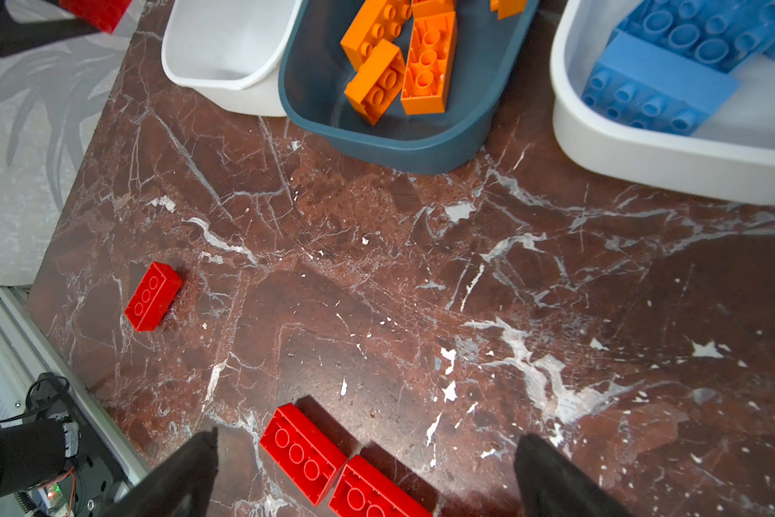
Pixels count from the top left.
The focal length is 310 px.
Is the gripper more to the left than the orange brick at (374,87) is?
Yes
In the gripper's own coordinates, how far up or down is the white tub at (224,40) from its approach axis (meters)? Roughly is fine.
Up: 0.15 m
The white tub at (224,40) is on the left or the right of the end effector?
Left
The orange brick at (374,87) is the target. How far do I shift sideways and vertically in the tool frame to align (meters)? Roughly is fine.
Right: 0.01 m, up: 0.10 m
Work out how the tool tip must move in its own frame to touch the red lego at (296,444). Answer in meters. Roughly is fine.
Left: 0.05 m, down: 0.13 m, forward: 0.09 m
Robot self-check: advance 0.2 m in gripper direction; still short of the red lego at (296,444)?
No
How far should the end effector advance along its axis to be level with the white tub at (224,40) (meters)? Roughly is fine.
About 0.36 m
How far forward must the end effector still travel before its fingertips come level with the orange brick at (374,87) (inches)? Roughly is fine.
About 9 in
